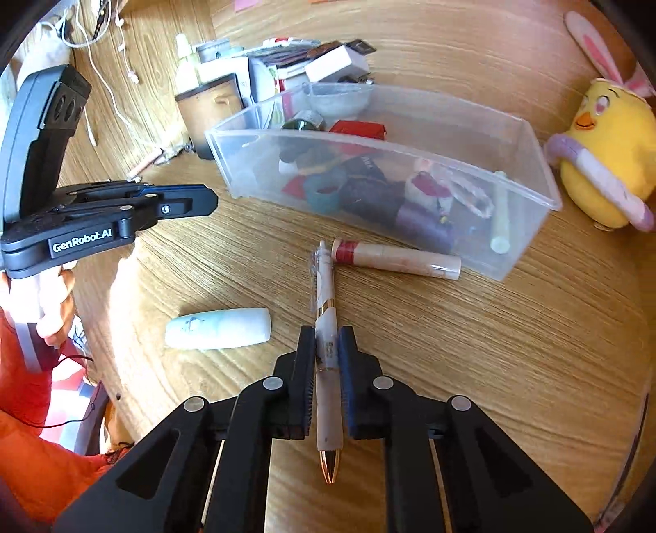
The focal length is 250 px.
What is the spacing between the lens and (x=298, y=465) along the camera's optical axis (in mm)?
97

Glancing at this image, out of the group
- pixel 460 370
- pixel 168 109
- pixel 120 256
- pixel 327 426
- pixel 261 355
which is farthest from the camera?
pixel 168 109

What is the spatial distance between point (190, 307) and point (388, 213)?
0.153m

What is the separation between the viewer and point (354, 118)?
10.27 inches

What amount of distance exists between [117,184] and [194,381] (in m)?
0.154

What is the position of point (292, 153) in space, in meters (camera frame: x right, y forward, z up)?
(-0.021, 0.158, 0.081)

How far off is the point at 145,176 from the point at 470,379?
523 millimetres

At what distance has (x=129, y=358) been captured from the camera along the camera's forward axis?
5.59 inches

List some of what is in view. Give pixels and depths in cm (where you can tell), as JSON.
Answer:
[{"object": "white pen", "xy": [323, 282], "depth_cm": 14.9}, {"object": "bin", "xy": [509, 263], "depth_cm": 12.5}, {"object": "pale blue-white tube", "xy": [216, 327], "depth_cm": 13.6}, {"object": "red band", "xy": [346, 253]}]

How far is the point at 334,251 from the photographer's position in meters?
0.162

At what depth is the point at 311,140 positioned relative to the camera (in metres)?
0.140

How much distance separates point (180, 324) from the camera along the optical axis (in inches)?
5.53

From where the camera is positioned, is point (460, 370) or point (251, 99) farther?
point (251, 99)

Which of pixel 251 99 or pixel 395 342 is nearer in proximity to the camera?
pixel 395 342

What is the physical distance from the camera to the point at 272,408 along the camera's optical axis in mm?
69

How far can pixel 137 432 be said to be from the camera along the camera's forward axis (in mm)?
107

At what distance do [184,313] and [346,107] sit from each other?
0.902 ft

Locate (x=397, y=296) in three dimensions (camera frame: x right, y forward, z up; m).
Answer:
(0.045, 0.149, -0.014)
